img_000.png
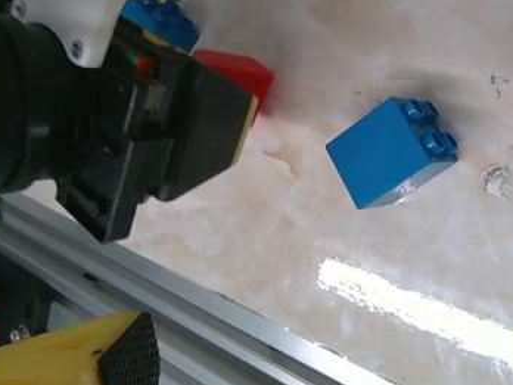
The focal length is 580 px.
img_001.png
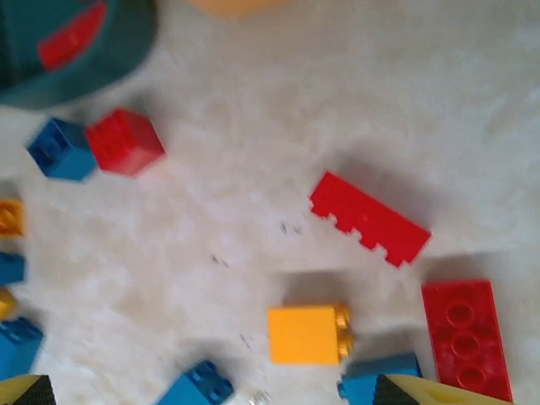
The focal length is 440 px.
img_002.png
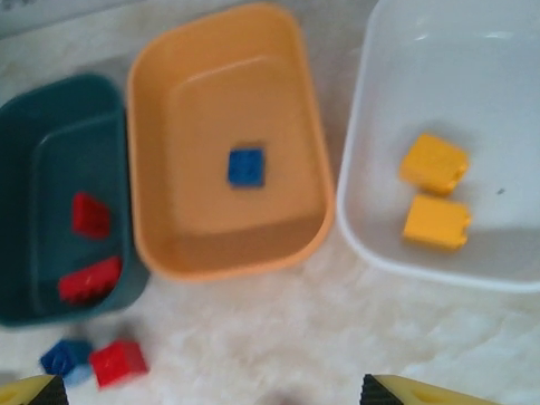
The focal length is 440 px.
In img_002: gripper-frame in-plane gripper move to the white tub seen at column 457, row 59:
22 centimetres to the right; 4 centimetres up
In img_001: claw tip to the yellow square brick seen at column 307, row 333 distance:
16 centimetres
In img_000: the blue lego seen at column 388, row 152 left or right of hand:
Right
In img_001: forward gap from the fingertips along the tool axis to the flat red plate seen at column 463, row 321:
11 centimetres
